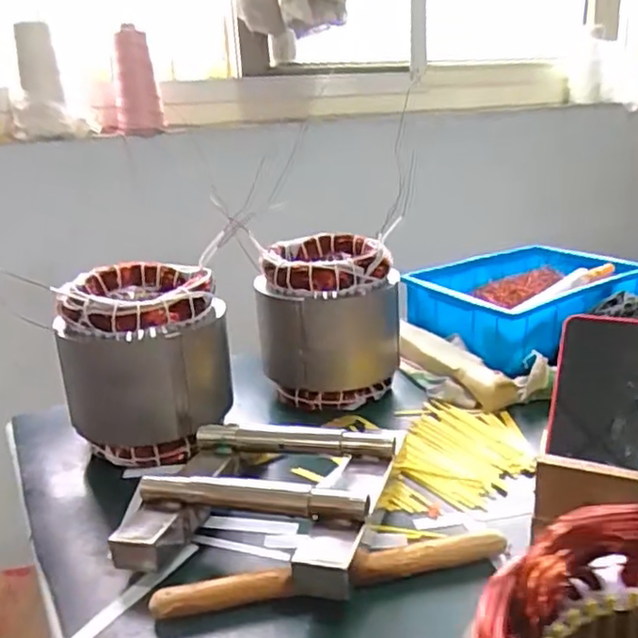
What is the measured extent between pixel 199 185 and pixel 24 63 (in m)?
0.30

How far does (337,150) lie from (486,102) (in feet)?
1.41

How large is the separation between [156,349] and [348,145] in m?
0.81

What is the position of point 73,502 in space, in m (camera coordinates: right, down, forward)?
(-0.209, 0.156, 0.567)

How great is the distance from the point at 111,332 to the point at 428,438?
12.25 inches

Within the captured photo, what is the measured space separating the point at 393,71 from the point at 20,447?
1019 mm

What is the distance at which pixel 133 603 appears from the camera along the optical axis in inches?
18.13

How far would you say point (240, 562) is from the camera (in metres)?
0.50

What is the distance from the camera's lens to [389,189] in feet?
4.51

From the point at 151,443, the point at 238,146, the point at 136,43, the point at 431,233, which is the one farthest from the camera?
the point at 431,233

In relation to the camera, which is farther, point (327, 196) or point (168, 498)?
point (327, 196)

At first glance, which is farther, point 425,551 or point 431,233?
point 431,233

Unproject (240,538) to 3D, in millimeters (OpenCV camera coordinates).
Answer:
(-62, 174, 521)

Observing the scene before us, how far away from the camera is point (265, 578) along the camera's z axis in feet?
1.46

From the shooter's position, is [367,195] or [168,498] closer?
[168,498]

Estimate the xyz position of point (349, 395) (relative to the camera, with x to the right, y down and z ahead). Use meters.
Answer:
(0.033, 0.081, 0.698)

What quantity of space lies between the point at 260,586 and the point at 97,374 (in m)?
0.25

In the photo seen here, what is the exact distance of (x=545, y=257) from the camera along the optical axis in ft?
3.11

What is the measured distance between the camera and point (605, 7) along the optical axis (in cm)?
175.3

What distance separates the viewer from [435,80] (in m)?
1.36

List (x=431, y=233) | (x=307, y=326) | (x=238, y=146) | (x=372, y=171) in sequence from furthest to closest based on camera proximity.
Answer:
(x=431, y=233)
(x=372, y=171)
(x=238, y=146)
(x=307, y=326)

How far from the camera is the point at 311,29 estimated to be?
108.8 cm

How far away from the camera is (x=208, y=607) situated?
0.44 m
